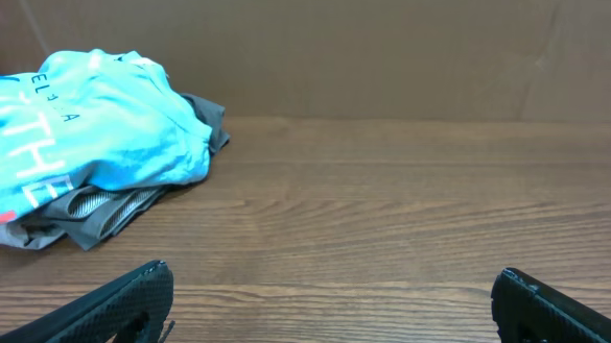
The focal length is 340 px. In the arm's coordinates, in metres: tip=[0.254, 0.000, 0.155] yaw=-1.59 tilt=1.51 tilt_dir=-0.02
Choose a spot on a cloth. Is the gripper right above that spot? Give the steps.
Cloth: at (91, 213)
Spot straight below the gripper: below the image
Gap right in the image ≈ -0.224 m
Gap up in the image ≈ 0.182 m
Image right, in the arm's axes = (cos(yaw), sin(yaw)) = (cos(-1.59), sin(-1.59)) = (-0.019, -1.000)
Image up, in the arm's axes = (-sin(yaw), cos(yaw)) = (1.000, -0.019)
Move = gap right × image right + gap up × image up = -0.224 × (-0.019, -1.000) + 0.182 × (1.000, -0.019) = (0.186, 0.221) m
Target = tip + move = (0.254, 0.000) + (0.186, 0.221) = (0.440, 0.221) m
Length of the move = √(0.186² + 0.221²) = 0.289 m
Lined up (within 0.02 m)? 0.289 ≥ 0.02, so no
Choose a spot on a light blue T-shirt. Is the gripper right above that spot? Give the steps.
Light blue T-shirt: at (102, 129)
Spot straight below the gripper: below the image
Gap right in the image ≈ -0.221 m
Gap up in the image ≈ 0.229 m
Image right, in the arm's axes = (cos(yaw), sin(yaw)) = (cos(-1.59), sin(-1.59)) = (-0.019, -1.000)
Image up, in the arm's axes = (-sin(yaw), cos(yaw)) = (1.000, -0.019)
Move = gap right × image right + gap up × image up = -0.221 × (-0.019, -1.000) + 0.229 × (1.000, -0.019) = (0.233, 0.217) m
Target = tip + move = (0.254, 0.000) + (0.233, 0.217) = (0.487, 0.217) m
Length of the move = √(0.233² + 0.217²) = 0.318 m
Lined up (within 0.02 m)? 0.318 ≥ 0.02, so no
